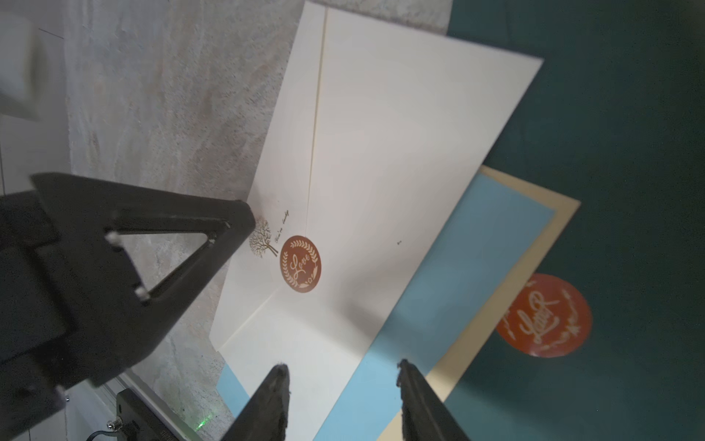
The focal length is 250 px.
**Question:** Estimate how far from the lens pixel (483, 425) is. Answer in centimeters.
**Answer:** Maybe 11.2 centimeters.

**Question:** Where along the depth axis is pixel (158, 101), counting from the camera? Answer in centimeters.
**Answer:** It's roughly 21.0 centimeters from the lens.

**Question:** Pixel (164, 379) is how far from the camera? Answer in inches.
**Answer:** Around 9.9 inches.

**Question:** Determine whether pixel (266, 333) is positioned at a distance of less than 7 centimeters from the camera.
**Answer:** No

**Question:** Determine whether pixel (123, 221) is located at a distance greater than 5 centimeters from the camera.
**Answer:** Yes

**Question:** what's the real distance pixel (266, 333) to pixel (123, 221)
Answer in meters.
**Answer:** 0.105 meters

